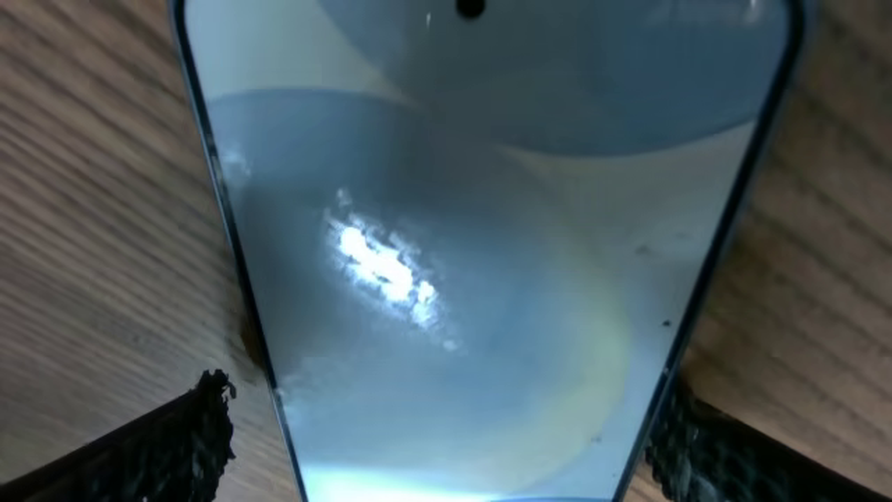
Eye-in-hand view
The arm brings its fingertips to the phone seen at (484, 154) by translating the gripper 0.007 m to the right, 0.055 m up and 0.003 m back.
